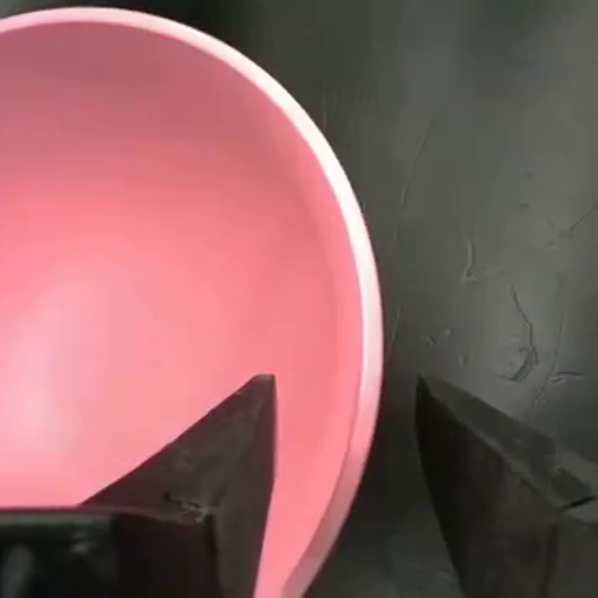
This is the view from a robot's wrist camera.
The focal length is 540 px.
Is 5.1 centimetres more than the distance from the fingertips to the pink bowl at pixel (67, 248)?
no

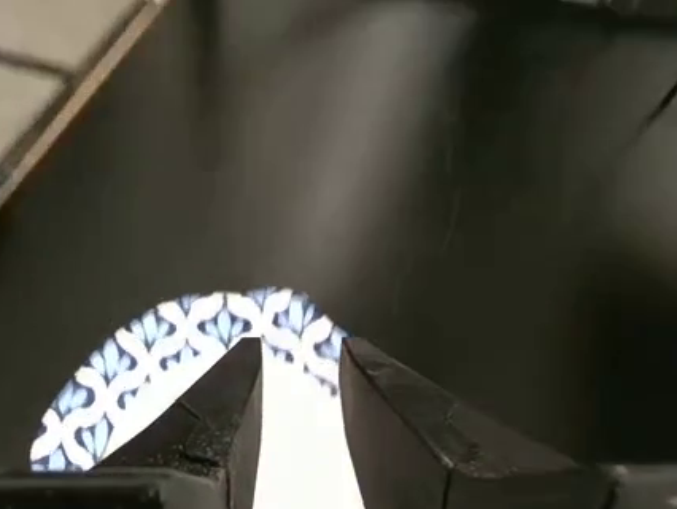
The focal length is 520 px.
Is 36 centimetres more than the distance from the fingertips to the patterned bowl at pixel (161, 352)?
yes

